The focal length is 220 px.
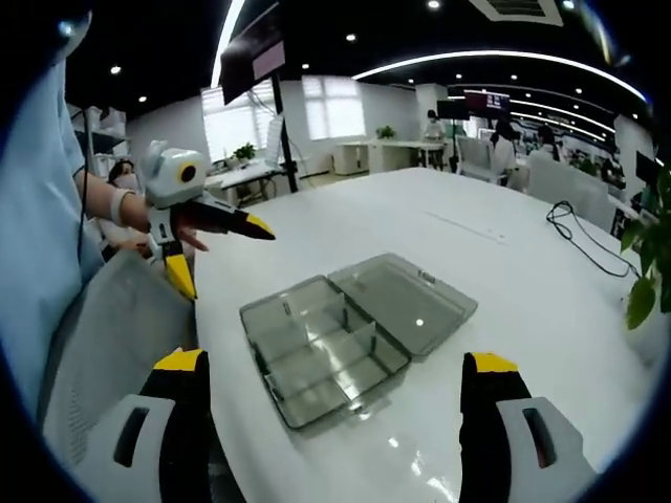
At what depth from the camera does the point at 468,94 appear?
171.3 centimetres

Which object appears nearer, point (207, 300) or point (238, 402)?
point (238, 402)

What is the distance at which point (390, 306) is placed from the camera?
0.809 feet

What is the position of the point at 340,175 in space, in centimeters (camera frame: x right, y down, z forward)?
(8.8, -180.3, 473.1)

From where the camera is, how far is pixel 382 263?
32.2 centimetres

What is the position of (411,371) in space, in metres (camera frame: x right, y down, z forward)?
(0.077, 0.118, 0.196)

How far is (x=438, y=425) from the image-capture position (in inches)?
5.43

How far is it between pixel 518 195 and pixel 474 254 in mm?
647

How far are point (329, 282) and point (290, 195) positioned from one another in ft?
2.157

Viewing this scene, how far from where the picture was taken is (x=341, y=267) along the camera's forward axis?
1.218 feet

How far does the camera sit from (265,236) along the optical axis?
28.9 cm

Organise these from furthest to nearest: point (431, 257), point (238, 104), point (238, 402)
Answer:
1. point (238, 104)
2. point (431, 257)
3. point (238, 402)

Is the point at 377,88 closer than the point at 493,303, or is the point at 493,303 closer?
the point at 493,303

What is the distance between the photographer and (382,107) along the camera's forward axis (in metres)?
4.751

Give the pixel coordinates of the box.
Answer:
(346,331)

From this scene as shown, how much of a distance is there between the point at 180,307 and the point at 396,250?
392 mm

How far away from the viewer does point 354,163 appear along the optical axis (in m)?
4.636

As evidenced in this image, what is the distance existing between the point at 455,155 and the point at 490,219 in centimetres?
340.8
